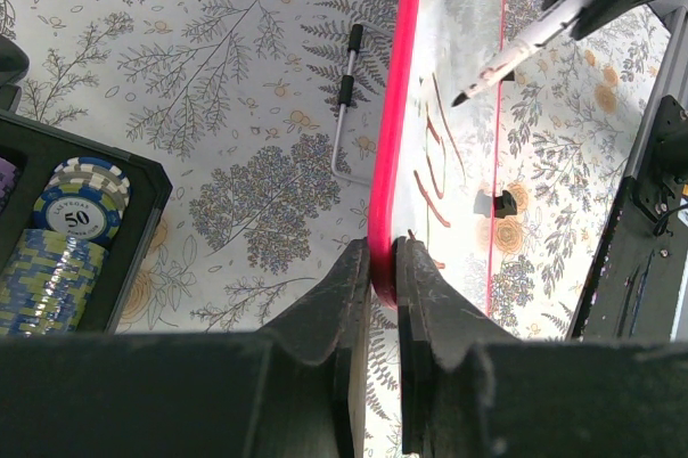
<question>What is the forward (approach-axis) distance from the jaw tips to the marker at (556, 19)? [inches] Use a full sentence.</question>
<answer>Only counting the approach direction, the marker at (556, 19) is forward of the fingertip plane by 3.4 inches.</answer>
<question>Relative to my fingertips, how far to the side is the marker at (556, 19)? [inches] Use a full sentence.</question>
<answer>In the left-right direction, the marker at (556, 19) is displaced from the claw by 2.5 inches to the right.</answer>
